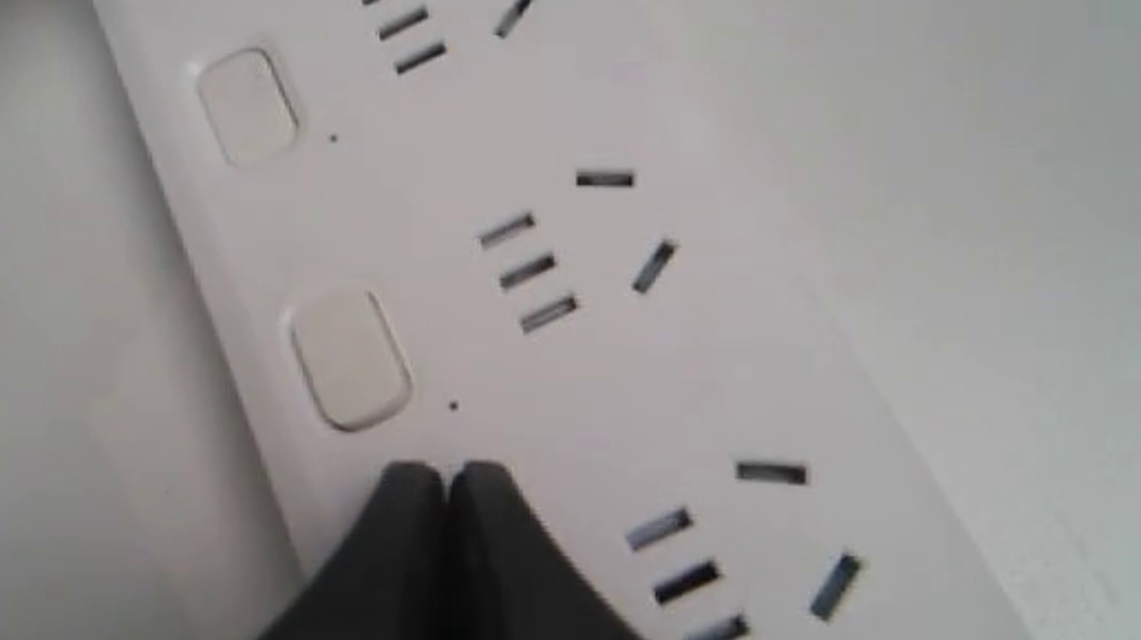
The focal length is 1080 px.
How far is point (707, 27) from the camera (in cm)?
16.0
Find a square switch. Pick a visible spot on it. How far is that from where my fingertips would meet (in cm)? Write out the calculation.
Where the fingertips would meet: at (448, 604), depth ≈ 12.0 cm
Square switch: at (347, 358), depth ≈ 13.5 cm
Forward = object depth - fingertip depth = 13.5 - 12.0 = 1.5 cm
Right of the fingertips ≈ -1.2 cm
Down from the fingertips ≈ -2.6 cm
Total distance = √(forward² + right² + down²) = √(1.5² + (-1.2)² + (-2.6)²) = 3.2 cm
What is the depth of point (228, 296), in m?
0.143
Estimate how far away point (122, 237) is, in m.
0.166
